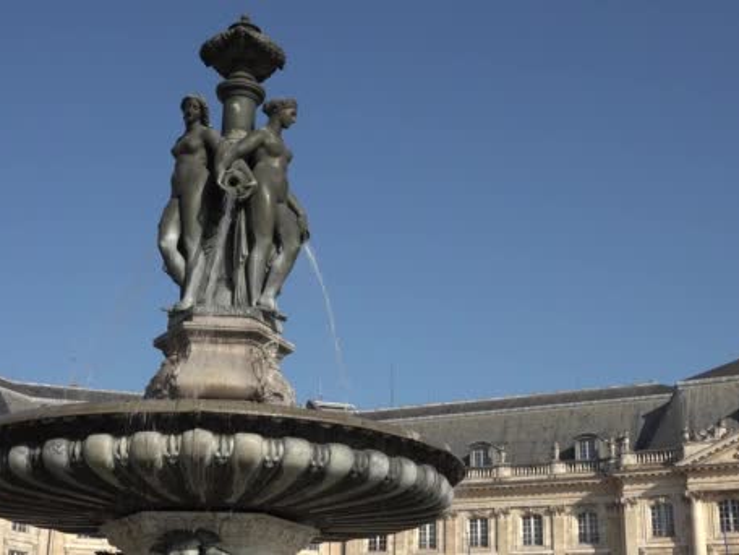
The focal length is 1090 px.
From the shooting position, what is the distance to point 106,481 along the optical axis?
31.1 feet

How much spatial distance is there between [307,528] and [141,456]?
261 centimetres

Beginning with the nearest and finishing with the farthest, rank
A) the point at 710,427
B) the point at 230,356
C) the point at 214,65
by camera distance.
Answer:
the point at 230,356 < the point at 214,65 < the point at 710,427

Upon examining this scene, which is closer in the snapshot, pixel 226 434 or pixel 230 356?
pixel 226 434

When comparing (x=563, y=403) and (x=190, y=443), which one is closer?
(x=190, y=443)

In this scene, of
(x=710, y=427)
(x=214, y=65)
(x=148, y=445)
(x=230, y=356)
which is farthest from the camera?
(x=710, y=427)

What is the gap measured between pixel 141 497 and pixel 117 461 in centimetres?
96

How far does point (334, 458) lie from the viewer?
9348 millimetres

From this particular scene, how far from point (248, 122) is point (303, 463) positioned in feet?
18.2

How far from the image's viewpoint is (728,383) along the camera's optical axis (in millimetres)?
60207

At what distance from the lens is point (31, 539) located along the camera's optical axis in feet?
206

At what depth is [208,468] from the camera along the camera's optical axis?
361 inches

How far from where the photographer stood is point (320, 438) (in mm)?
9367

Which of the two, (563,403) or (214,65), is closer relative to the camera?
(214,65)

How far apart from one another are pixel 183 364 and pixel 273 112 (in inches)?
131

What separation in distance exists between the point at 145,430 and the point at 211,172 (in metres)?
4.21

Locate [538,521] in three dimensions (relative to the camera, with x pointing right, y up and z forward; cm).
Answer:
(987, -1422, 6315)

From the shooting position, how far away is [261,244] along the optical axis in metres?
12.2

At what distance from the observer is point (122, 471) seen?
924cm

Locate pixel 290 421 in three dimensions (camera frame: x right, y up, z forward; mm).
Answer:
(-658, -1201, 9132)

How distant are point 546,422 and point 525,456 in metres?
2.55

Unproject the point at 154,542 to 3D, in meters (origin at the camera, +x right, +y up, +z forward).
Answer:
(-2.04, -2.52, 10.42)

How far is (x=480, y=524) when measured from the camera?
2543 inches
